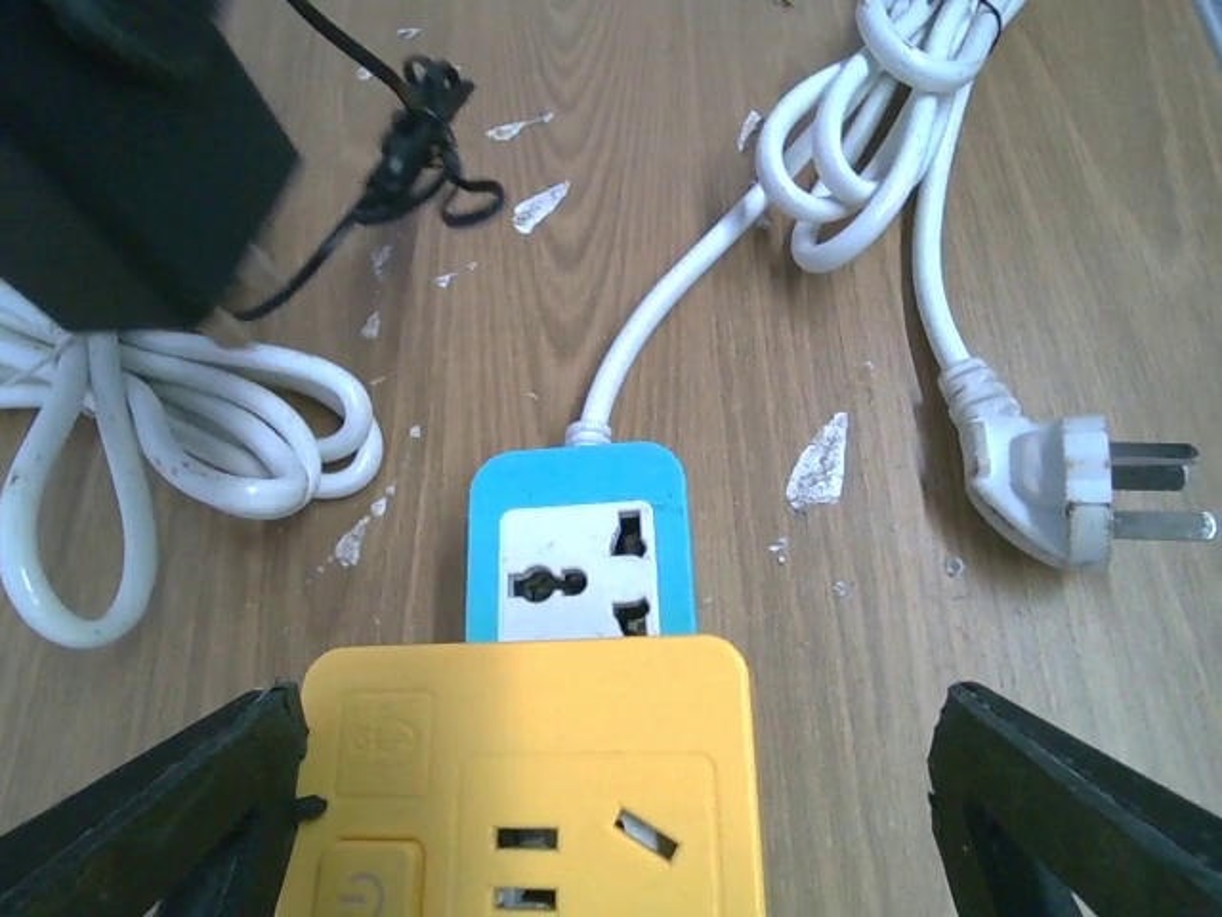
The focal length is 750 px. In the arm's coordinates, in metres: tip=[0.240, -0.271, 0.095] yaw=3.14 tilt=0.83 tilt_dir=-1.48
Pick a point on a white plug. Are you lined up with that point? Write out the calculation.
White plug: pixel (1070, 488)
Going straight down, the gripper lands at: (614, 735)
Error right in the picture ≈ 0.090 m
Error up in the picture ≈ 0.048 m
Picture right, in the arm's axes = (cos(yaw), sin(yaw)) = (cos(3.14), sin(3.14)) = (-1.000, 0.002)
Picture up, in the arm's axes = (-sin(yaw), cos(yaw)) = (-0.002, -1.000)
Move = error right × picture right + error up × picture up = 0.090 × (-1.000, 0.002) + 0.048 × (-0.002, -1.000) = (-0.090, -0.048) m
Target = tip + move = (0.240, -0.271) + (-0.090, -0.048) = (0.150, -0.319) m
Distance to move = √((-0.090)² + (-0.048)²) = 0.102 m
Lined up (within 0.02 m)? 0.102 ≥ 0.02, so no
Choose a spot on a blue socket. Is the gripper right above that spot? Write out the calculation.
Blue socket: pixel (581, 545)
Going straight down, the gripper lands at: (614, 735)
Error right in the picture ≈ -0.012 m
Error up in the picture ≈ 0.040 m
Picture right, in the arm's axes = (cos(yaw), sin(yaw)) = (cos(3.14), sin(3.14)) = (-1.000, 0.002)
Picture up, in the arm's axes = (-sin(yaw), cos(yaw)) = (-0.002, -1.000)
Move = error right × picture right + error up × picture up = -0.012 × (-1.000, 0.002) + 0.040 × (-0.002, -1.000) = (0.012, -0.040) m
Target = tip + move = (0.240, -0.271) + (0.012, -0.040) = (0.252, -0.311) m
Distance to move = √(0.012² + (-0.040)²) = 0.042 m
Lined up (within 0.02 m)? 0.042 ≥ 0.02, so no
